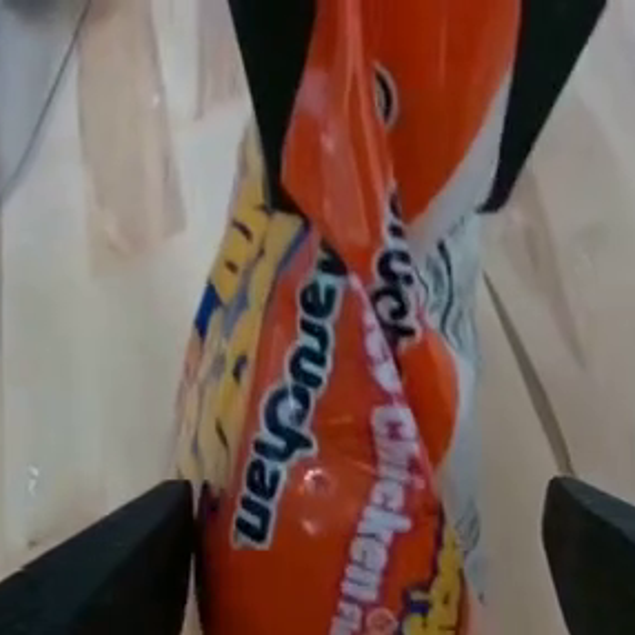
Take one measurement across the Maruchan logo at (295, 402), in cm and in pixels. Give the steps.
Actual size ≈ 3.4 cm
Edge pixels: (256, 550), (335, 254)
Apparent size = √((335 − 256)² + (550 − 254)²) = 306 px
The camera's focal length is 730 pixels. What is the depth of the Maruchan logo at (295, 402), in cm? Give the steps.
Depth = focal length × actual size / apparent size = 730 × 3.4 / 306 = 8.1 cm
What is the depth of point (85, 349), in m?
0.256
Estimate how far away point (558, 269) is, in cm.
18.9
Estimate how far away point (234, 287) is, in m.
0.090
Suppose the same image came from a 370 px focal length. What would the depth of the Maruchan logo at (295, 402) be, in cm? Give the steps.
Depth = focal length × actual size / apparent size = 370 × 3.4 / 306 = 4.1 cm
